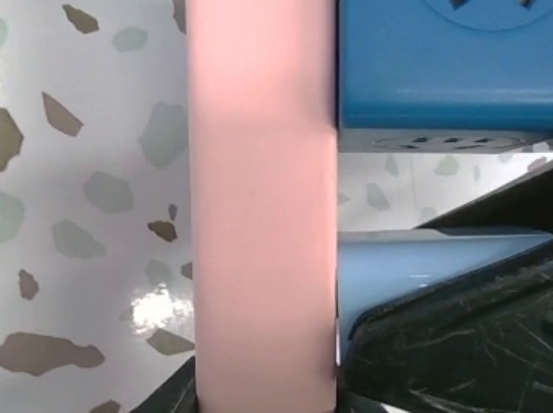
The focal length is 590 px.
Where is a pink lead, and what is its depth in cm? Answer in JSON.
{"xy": [261, 208], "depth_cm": 10.3}
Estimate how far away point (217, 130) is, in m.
0.101
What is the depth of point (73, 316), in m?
0.173
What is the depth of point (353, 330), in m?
0.109
